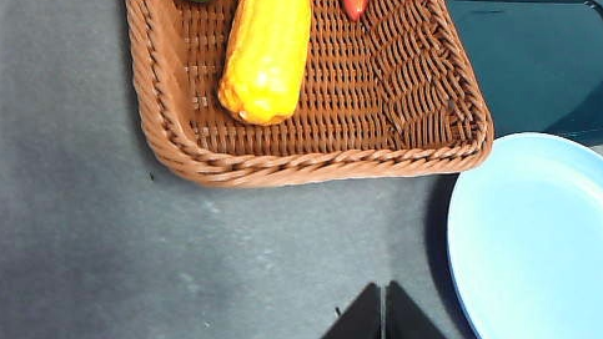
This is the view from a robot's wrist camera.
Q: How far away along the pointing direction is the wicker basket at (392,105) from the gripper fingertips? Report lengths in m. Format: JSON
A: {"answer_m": 0.273}
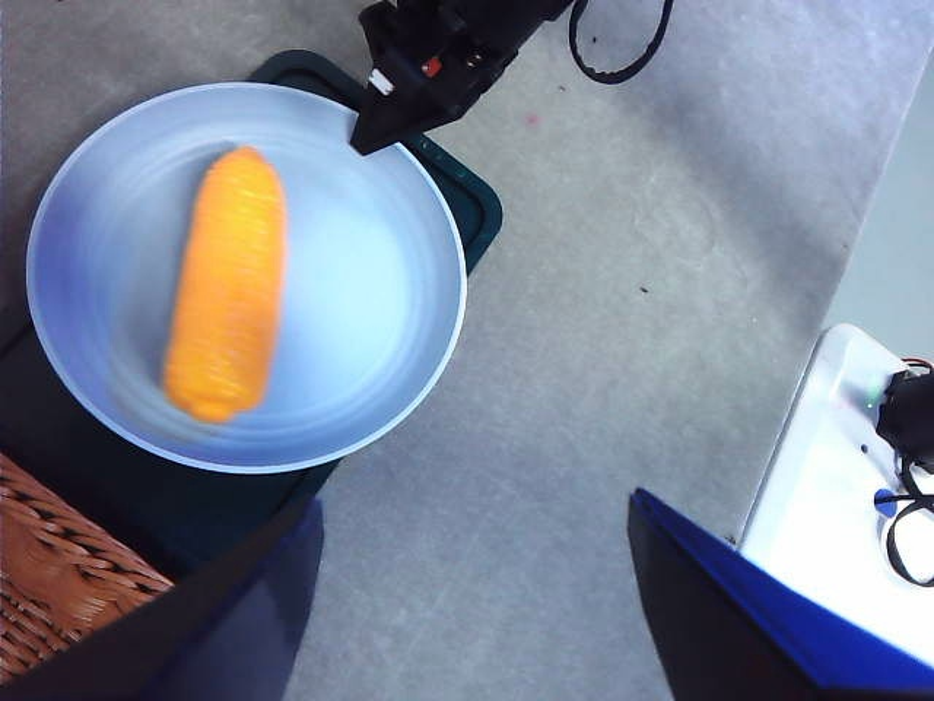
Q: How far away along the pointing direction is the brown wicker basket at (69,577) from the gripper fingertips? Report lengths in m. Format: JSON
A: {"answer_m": 0.109}
